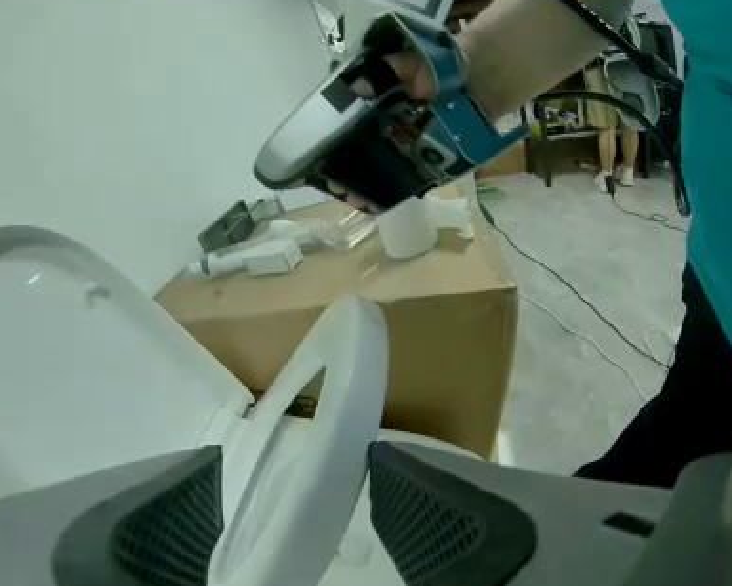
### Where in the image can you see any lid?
29,363

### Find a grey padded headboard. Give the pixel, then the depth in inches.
I can't find the grey padded headboard in this picture.

